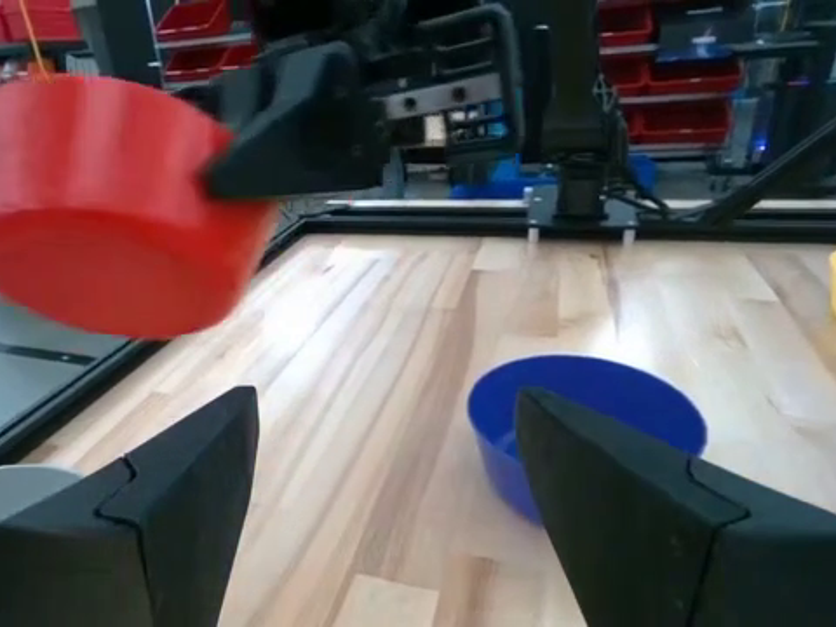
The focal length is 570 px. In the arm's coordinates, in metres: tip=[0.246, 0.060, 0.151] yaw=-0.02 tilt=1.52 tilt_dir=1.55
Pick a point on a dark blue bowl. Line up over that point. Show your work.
Dark blue bowl: at (613, 394)
Going straight down, the gripper lands: below the image
Error right in the image ~ 0.146 m
Error up in the image ~ 0.200 m
Image right, in the arm's axes = (cos(yaw), sin(yaw)) = (cos(-0.02), sin(-0.02)) = (1.000, -0.020)
Image up, in the arm's axes = (-sin(yaw), cos(yaw)) = (0.020, 1.000)
Move = error right * image right + error up * image up = 0.146 * (1.000, -0.020) + 0.200 * (0.020, 1.000) = (0.150, 0.197) m
Target = tip + move = (0.246, 0.060) + (0.150, 0.197) = (0.396, 0.257) m
Length of the move = sqrt(0.150**2 + 0.197**2) = 0.248 m
Lined up already (within 0.02 m)? 0.248 >= 0.02, so no
